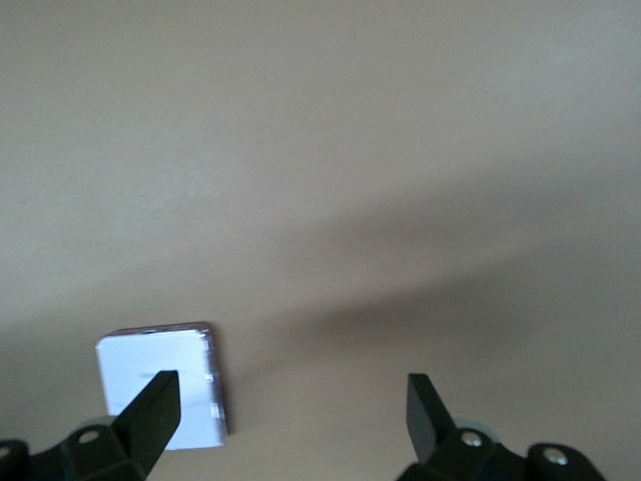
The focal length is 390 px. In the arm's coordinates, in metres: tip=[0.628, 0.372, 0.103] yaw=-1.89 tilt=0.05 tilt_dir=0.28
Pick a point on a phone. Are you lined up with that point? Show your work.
Phone: pixel (132, 355)
Spot straight below the gripper: (310, 315)
Offset right in the image ≈ -0.119 m
Offset up in the image ≈ -0.022 m
Image right, in the arm's axes = (cos(yaw), sin(yaw)) = (cos(-1.89), sin(-1.89)) = (-0.314, -0.949)
Image up, in the arm's axes = (-sin(yaw), cos(yaw)) = (0.949, -0.314)
Move = offset right × image right + offset up × image up = -0.119 × (-0.314, -0.949) + (-0.022) × (0.949, -0.314) = (0.016, 0.120) m
New position = tip + move = (0.628, 0.372) + (0.016, 0.120) = (0.644, 0.492) m
Length of the move = √(0.016² + 0.120²) = 0.121 m
Lined up (within 0.02 m)? 0.121 ≥ 0.02, so no
